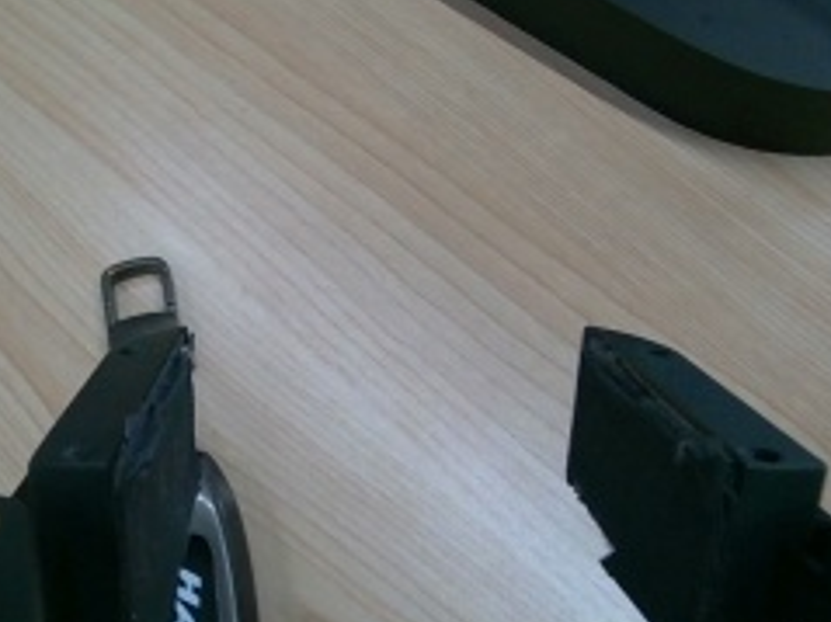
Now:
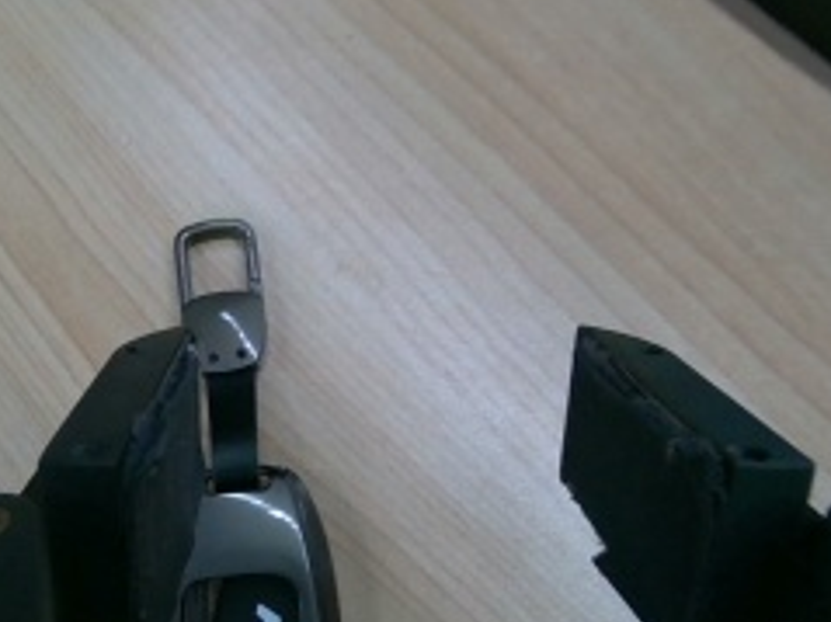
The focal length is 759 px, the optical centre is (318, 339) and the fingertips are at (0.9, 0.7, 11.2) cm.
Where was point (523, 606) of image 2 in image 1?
[418, 557]
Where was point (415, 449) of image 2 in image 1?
[315, 433]
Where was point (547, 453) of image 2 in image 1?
[431, 430]
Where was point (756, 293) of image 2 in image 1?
[597, 282]
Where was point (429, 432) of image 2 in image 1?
[327, 418]
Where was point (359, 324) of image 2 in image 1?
[262, 334]
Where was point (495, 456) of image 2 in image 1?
[386, 434]
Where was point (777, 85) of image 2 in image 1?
[598, 120]
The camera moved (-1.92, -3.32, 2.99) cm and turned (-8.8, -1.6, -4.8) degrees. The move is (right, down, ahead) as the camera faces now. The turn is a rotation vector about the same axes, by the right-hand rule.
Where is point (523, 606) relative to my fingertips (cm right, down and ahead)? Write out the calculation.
Match in image 1: (418, 557)
Lens distortion: small
With the camera's turn undone = (418, 557) rotated by (8.8, 1.6, 4.8) degrees = (423, 444)
Shift in y = 444 - 606 = -162 px
Pixels from centre = 444 - 339 = 105 px
Depth = (focal length * move down - pixels from centre * move ahead) / shift = (759 * (-3.32) - 105 * 2.99) / (-162) = (-2519.88 - 313.95) / (-162) = -2833.83 / (-162) = 17.5 cm
Right of the camera = (x - centre x) * depth / focal length = (523 - 318) * 17.5 / 759 = 4.7 cm
Down from the camera = (y - centre y) * depth / focal length = (606 - 339) * 17.5 / 759 = 6.2 cm
Offset = (right, down, depth) - fingertips = (4.7, 6.2, 17.5) - (0.9, 0.7, 11.2) = (3.8, 5.5, 6.3) cm
If I closed now, would that point be between the fingertips? no
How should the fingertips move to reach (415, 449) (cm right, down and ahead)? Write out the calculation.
Match in image 1: (315, 433)
Lens distortion: small
With the camera's turn undone = (315, 433) rotated by (8.8, 1.6, 4.8) degrees = (333, 316)
Shift in y = 316 - 449 = -133 px
Pixels from centre = 316 - 339 = -23 px
Depth = (focal length * move down - pixels from centre * move ahead) / shift = (759 * (-3.32) - (-23) * 2.99) / (-133) = (-2519.88 - (-68.77)) / (-133) = -2451.11 / (-133) = 18.4 cm
Right of the camera = (x - centre x) * depth / focal length = (415 - 318) * 18.4 / 759 = 2.4 cm
Down from the camera = (y - centre y) * depth / focal length = (449 - 339) * 18.4 / 759 = 2.7 cm
Offset = (right, down, depth) - fingertips = (2.4, 2.7, 18.4) - (0.9, 0.7, 11.2) = (1.5, 2.0, 7.2) cm
If I closed now, would that point be between the fingertips? no
